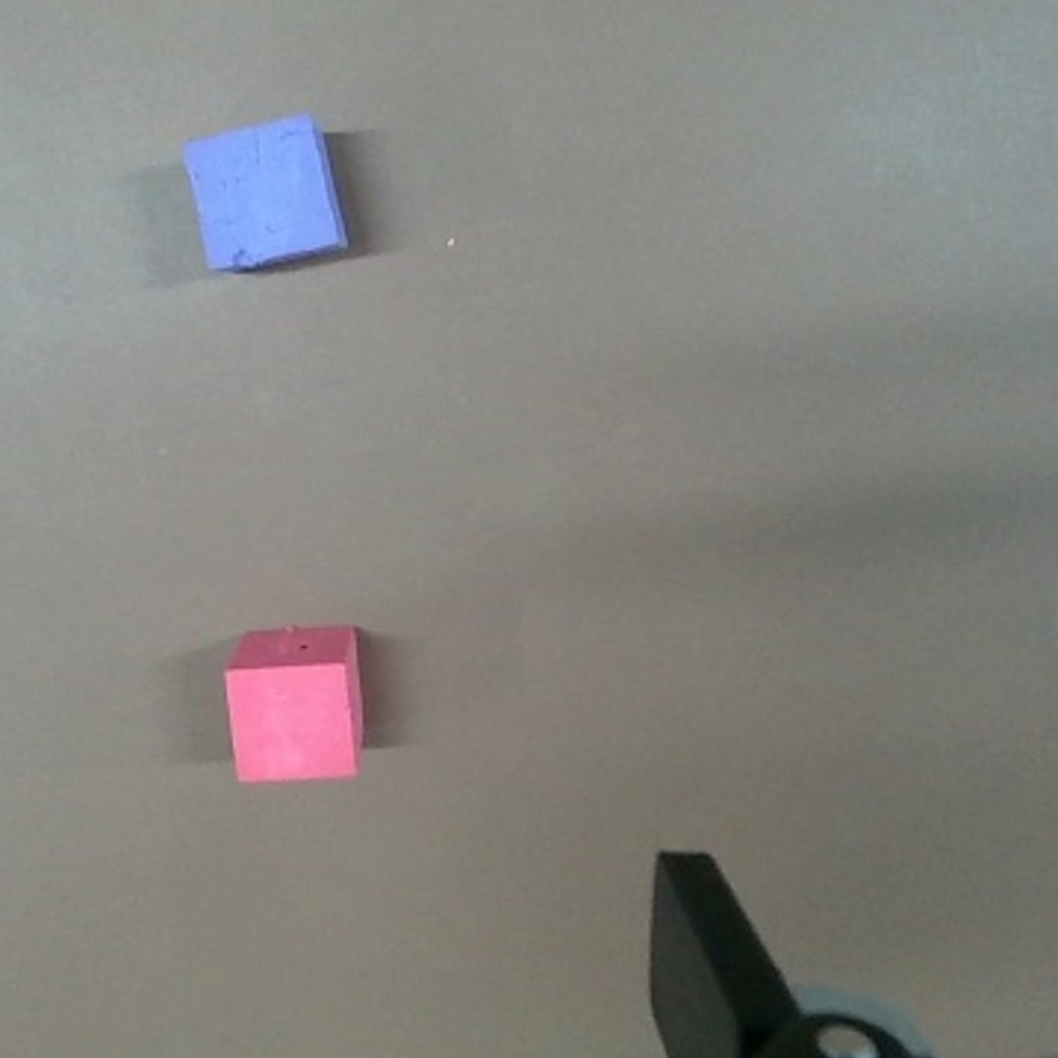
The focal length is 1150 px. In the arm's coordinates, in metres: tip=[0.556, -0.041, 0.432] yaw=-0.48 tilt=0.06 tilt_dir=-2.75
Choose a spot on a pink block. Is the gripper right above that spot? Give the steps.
Pink block: pixel (293, 679)
Going straight down, the gripper lands at: (402, 492)
Offset right in the image ≈ -0.053 m
Offset up in the image ≈ -0.083 m
Image right, in the arm's axes = (cos(yaw), sin(yaw)) = (cos(-0.48), sin(-0.48)) = (0.887, -0.462)
Image up, in the arm's axes = (-sin(yaw), cos(yaw)) = (0.462, 0.887)
Move = offset right × image right + offset up × image up = -0.053 × (0.887, -0.462) + (-0.083) × (0.462, 0.887) = (-0.085, -0.049) m
Target = tip + move = (0.556, -0.041) + (-0.085, -0.049) = (0.471, -0.090) m
Distance to move = √((-0.085)² + (-0.049)²) = 0.098 m
Lined up (within 0.02 m)? 0.098 ≥ 0.02, so no
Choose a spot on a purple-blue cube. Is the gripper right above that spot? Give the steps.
Purple-blue cube: pixel (257, 178)
Going straight down, the gripper lands at: (402, 492)
Offset right in the image ≈ -0.061 m
Offset up in the image ≈ 0.153 m
Image right, in the arm's axes = (cos(yaw), sin(yaw)) = (cos(-0.48), sin(-0.48)) = (0.887, -0.462)
Image up, in the arm's axes = (-sin(yaw), cos(yaw)) = (0.462, 0.887)
Move = offset right × image right + offset up × image up = -0.061 × (0.887, -0.462) + 0.153 × (0.462, 0.887) = (0.017, 0.164) m
Target = tip + move = (0.556, -0.041) + (0.017, 0.164) = (0.573, 0.123) m
Distance to move = √(0.017² + 0.164²) = 0.165 m
Lined up (within 0.02 m)? 0.165 ≥ 0.02, so no
